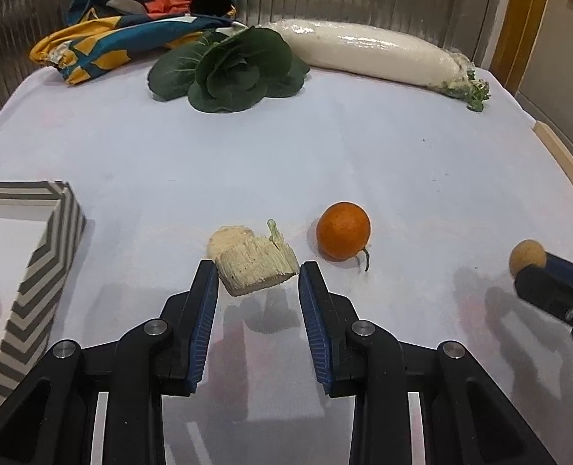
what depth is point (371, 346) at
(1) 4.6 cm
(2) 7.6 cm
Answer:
2
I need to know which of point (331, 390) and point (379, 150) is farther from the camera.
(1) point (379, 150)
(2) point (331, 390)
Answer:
1
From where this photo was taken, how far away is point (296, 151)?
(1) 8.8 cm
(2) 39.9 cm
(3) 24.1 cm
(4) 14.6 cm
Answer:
3
